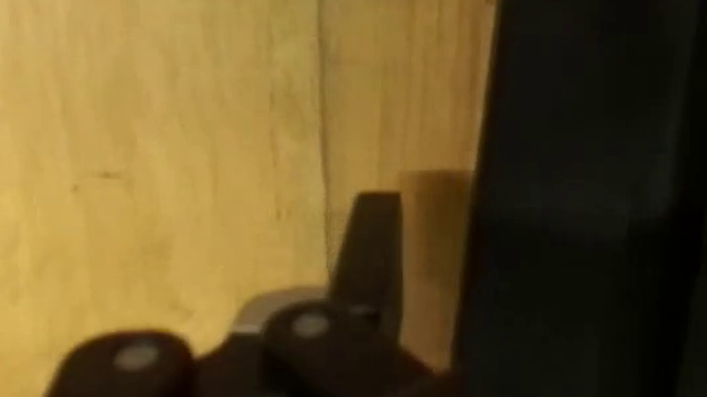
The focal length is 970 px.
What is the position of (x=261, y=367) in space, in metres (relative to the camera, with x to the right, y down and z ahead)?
(-0.010, 0.019, 0.118)

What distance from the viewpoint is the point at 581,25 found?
156 millimetres

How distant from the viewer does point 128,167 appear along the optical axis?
18.0cm

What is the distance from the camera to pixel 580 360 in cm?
17.4

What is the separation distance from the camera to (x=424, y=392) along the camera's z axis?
97 mm

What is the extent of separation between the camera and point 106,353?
11.2 centimetres

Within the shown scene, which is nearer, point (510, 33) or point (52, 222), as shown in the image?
point (510, 33)

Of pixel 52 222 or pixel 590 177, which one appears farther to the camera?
pixel 52 222

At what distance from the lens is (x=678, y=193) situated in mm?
161

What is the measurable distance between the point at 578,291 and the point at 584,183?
0.78 inches

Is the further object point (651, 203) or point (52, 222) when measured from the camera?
point (52, 222)

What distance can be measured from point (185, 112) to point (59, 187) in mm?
27

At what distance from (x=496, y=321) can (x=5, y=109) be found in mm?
94

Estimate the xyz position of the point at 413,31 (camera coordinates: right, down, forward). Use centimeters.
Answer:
(1.0, -2.9, 16.6)

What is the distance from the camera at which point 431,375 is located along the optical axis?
0.331ft

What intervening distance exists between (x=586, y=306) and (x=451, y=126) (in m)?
0.040

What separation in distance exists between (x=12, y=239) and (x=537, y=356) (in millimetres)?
96

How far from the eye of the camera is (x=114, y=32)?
17.3 cm

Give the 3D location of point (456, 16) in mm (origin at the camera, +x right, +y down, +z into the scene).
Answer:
(18, -31, 165)

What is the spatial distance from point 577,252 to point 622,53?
0.036 meters

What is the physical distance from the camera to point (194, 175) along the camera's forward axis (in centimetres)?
17.9
